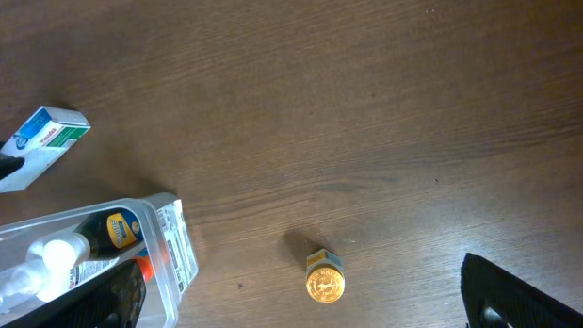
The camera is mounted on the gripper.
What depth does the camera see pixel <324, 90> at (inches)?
13.6 inches.

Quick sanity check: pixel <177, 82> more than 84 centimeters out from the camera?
No.

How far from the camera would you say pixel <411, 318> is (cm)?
It's about 36.6 centimeters away.

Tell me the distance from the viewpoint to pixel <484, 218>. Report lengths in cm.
About 35.0 centimeters.

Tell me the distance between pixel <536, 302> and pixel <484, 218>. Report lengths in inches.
Around 13.0 inches, point to point.

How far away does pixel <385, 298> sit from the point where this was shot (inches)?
Roughly 14.4 inches from the viewpoint.

